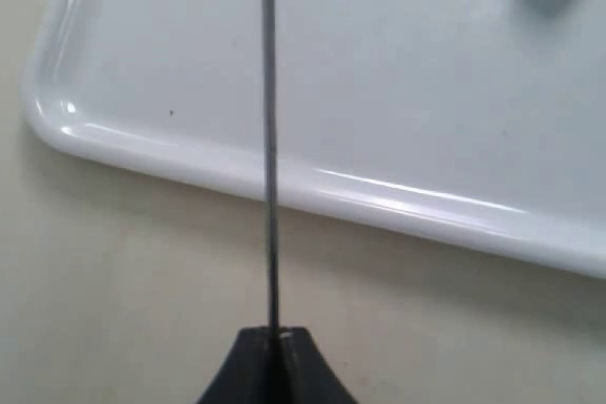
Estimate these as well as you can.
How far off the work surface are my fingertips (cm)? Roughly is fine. 6 cm
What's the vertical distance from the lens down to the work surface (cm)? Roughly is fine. 18 cm
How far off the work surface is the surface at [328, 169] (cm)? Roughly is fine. 0 cm
